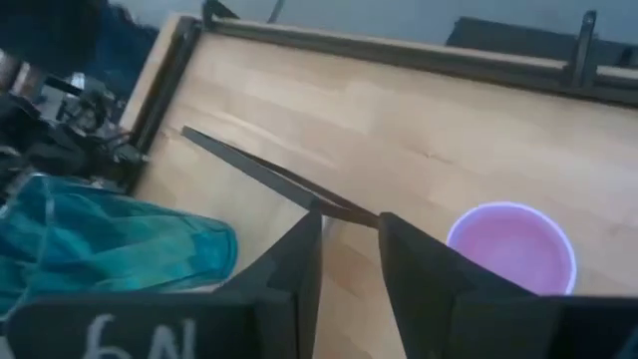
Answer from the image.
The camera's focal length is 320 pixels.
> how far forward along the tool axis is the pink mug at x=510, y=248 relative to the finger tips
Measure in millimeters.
About 180 millimeters
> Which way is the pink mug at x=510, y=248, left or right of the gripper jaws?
Right
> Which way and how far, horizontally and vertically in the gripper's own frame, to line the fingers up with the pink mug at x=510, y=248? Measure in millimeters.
Right by 178 millimeters; down by 121 millimeters
